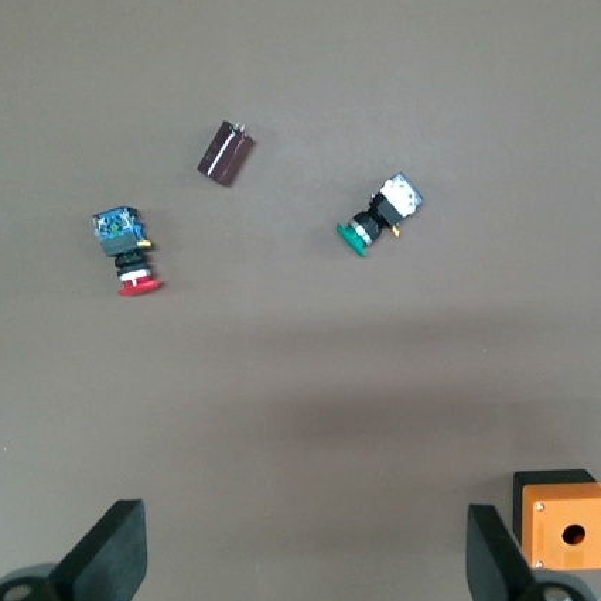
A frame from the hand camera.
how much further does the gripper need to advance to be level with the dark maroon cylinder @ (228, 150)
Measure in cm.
Something like 34.9 centimeters.
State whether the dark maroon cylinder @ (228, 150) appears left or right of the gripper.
Left.
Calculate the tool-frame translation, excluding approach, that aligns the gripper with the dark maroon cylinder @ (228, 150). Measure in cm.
It's 9.3 centimeters to the left and 16.9 centimeters up.
